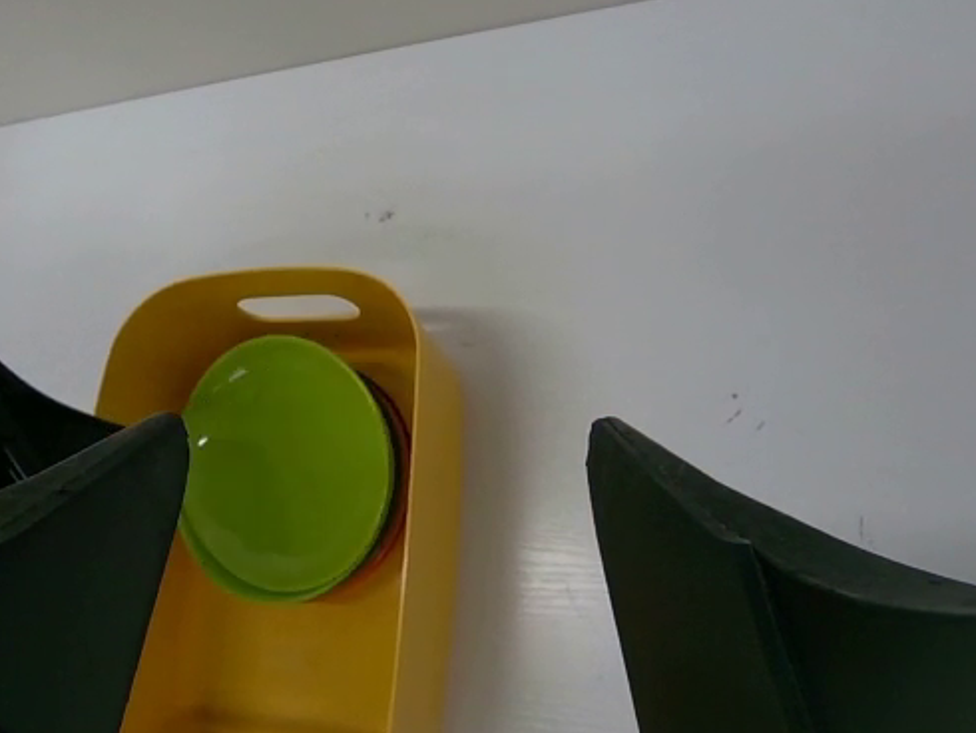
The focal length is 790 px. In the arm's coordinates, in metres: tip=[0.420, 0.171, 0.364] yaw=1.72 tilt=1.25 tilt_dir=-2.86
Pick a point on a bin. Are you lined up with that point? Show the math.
Bin: at (437, 538)
Going straight down, the gripper lands at: (632, 557)
Offset right in the image ≈ -0.095 m
Offset up in the image ≈ 0.008 m
Image right, in the arm's axes = (cos(yaw), sin(yaw)) = (cos(1.72), sin(1.72)) = (-0.149, 0.989)
Image up, in the arm's axes = (-sin(yaw), cos(yaw)) = (-0.989, -0.149)
Move = offset right × image right + offset up × image up = -0.095 × (-0.149, 0.989) + 0.008 × (-0.989, -0.149) = (0.006, -0.095) m
New position = tip + move = (0.420, 0.171) + (0.006, -0.095) = (0.426, 0.076) m
Length of the move = √(0.006² + (-0.095)²) = 0.095 m
Lined up (within 0.02 m)? 0.095 ≥ 0.02, so no
